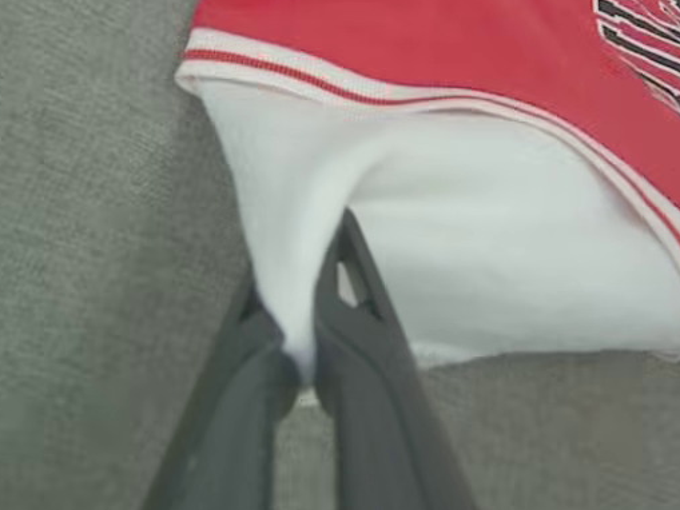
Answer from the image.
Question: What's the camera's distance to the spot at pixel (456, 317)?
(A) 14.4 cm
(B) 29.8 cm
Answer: (A)

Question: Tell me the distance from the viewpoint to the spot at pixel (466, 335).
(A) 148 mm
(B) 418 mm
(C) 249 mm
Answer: (A)

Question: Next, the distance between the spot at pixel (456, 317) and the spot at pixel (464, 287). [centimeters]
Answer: 0.7 cm.

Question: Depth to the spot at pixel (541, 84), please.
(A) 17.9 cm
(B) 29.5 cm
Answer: (A)

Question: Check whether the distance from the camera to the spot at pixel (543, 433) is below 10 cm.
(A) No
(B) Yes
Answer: (A)

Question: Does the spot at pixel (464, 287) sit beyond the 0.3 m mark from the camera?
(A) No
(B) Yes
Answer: (A)

